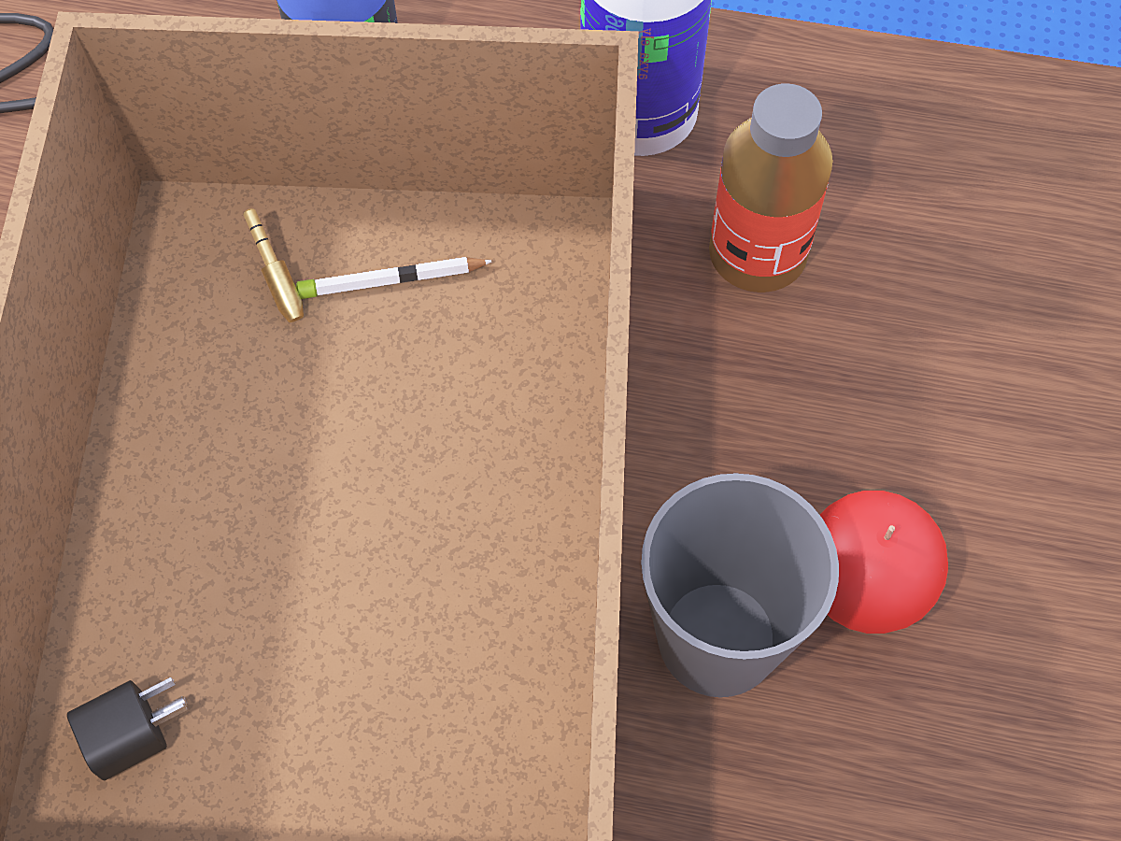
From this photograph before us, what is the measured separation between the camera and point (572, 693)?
64.5 cm

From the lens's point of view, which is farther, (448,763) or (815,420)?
(815,420)

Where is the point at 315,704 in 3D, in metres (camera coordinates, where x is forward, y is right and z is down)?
(0.643, -0.107, 0.123)

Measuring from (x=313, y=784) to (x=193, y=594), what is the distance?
10.4 centimetres

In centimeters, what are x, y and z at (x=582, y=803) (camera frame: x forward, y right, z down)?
(62.4, 0.9, 16.1)

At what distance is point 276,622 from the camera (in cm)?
66.0

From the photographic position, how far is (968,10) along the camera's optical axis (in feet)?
5.53

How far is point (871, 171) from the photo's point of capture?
768mm

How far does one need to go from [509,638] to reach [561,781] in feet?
0.22

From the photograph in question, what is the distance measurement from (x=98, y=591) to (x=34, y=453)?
0.07 meters

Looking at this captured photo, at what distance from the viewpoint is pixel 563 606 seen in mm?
662

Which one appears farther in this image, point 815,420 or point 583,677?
point 815,420

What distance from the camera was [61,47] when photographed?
655 mm

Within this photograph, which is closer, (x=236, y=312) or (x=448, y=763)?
(x=448, y=763)

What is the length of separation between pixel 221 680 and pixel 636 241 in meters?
0.29

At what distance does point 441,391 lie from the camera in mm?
710

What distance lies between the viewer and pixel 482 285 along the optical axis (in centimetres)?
73.6
